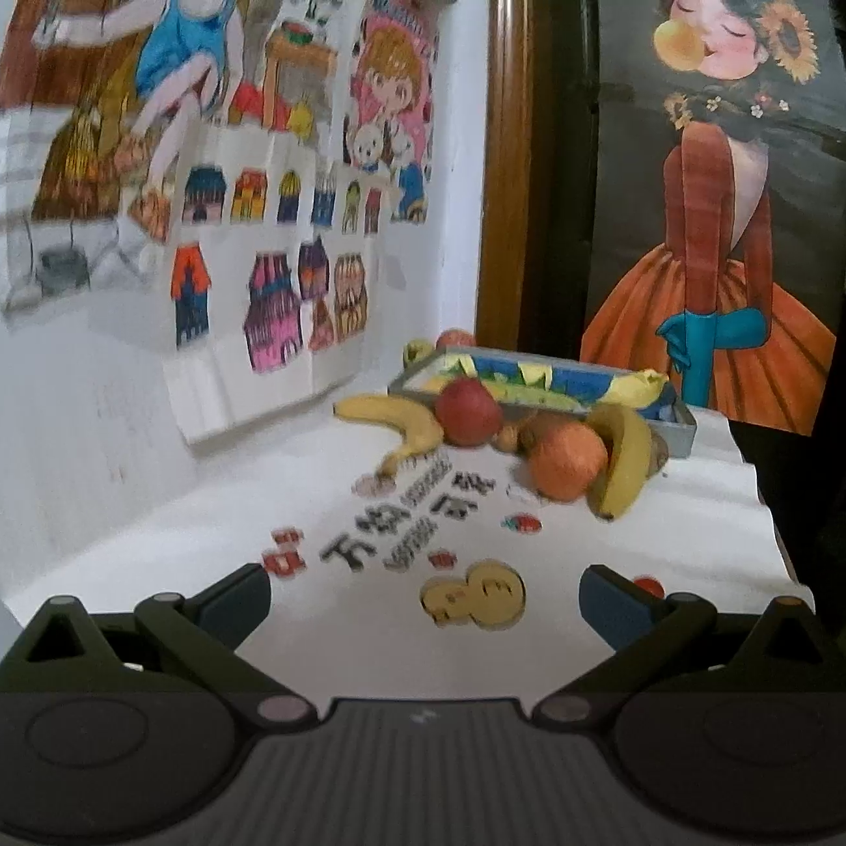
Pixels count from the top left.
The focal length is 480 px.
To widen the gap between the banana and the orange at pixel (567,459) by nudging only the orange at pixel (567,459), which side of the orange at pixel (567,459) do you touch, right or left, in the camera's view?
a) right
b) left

b)

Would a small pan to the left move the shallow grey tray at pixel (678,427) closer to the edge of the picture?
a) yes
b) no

a)

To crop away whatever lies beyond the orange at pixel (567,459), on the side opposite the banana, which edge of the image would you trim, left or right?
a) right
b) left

a)

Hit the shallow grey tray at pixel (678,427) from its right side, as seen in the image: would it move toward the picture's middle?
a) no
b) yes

b)

